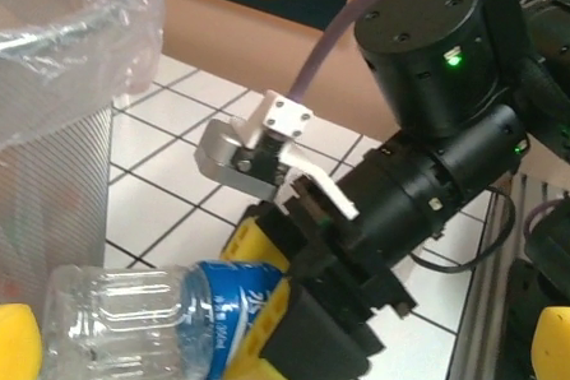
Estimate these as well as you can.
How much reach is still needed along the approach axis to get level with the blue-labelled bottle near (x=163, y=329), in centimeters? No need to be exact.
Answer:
11 cm.
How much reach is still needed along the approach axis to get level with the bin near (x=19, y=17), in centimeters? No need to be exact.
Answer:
34 cm.
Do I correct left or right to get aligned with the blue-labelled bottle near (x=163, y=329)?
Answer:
Left.
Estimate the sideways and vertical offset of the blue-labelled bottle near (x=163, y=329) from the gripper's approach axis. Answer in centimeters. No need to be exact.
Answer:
6 cm left and 11 cm down.
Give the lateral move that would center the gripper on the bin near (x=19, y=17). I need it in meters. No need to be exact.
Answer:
0.21 m left.
